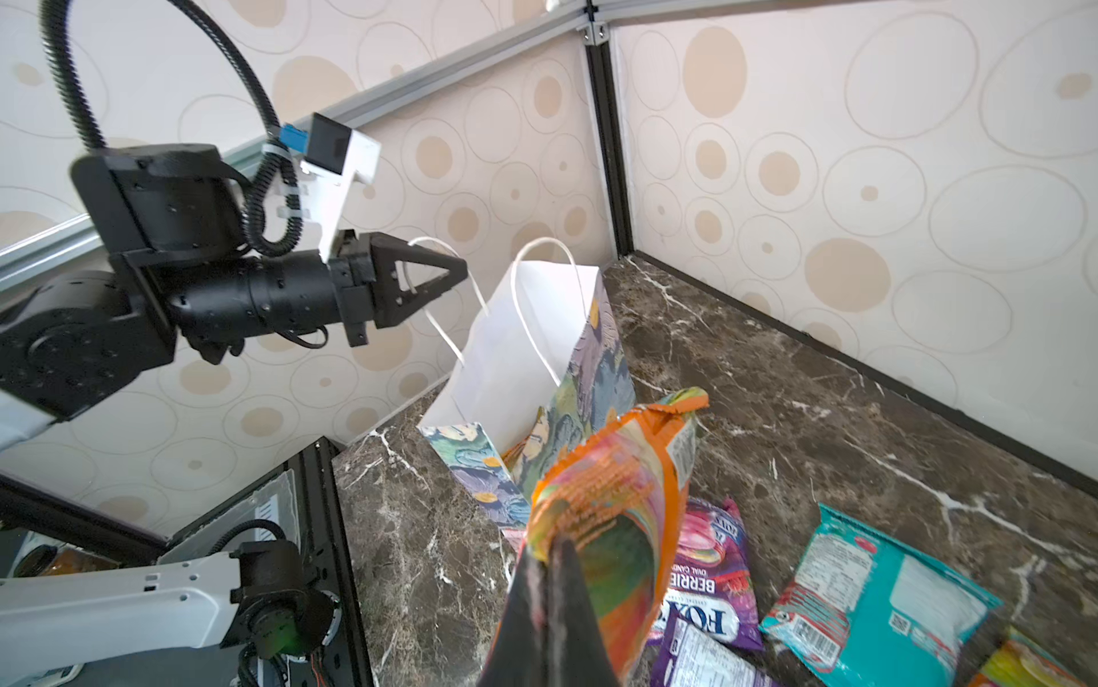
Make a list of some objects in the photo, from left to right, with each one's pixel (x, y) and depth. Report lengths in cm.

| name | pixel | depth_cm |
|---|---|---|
| paper gift bag | [563, 421] | 30.9 |
| purple candy bag | [711, 587] | 38.9 |
| teal snack bag | [861, 607] | 34.1 |

